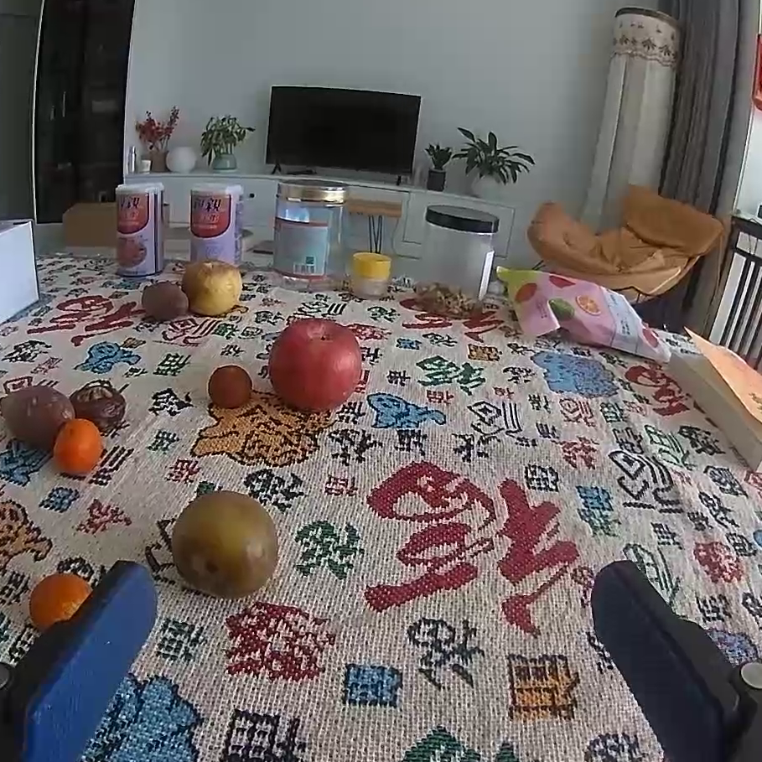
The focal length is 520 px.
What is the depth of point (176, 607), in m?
0.208
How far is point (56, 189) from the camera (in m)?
2.747
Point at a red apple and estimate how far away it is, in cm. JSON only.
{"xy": [313, 355], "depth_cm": 33.5}
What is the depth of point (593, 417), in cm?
40.0
